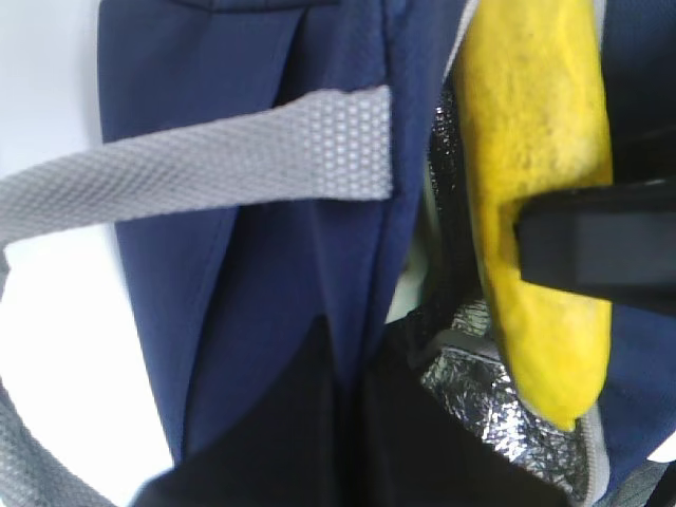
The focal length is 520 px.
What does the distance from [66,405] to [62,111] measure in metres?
0.145

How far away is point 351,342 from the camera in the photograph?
101 millimetres

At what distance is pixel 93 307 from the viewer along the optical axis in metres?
0.262

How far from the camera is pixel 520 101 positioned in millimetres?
132

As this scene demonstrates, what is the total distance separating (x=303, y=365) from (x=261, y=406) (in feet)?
0.048

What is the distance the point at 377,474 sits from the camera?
66 millimetres

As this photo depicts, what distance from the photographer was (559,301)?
143 millimetres

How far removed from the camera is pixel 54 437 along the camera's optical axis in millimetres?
264

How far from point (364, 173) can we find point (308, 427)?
0.050m

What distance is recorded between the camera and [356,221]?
0.107 m

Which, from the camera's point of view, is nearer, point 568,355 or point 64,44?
point 568,355

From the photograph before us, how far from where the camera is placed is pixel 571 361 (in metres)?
0.148

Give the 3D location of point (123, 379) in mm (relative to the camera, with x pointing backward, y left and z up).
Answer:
(-271, 111, -74)

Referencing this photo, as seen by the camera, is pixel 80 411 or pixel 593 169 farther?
pixel 80 411

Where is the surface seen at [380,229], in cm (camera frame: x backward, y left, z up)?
(-10.5, -0.9, 0.1)

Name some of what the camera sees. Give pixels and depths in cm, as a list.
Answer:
- banana (533, 190): 13.6 cm

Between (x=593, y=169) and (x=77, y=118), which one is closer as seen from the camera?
(x=593, y=169)
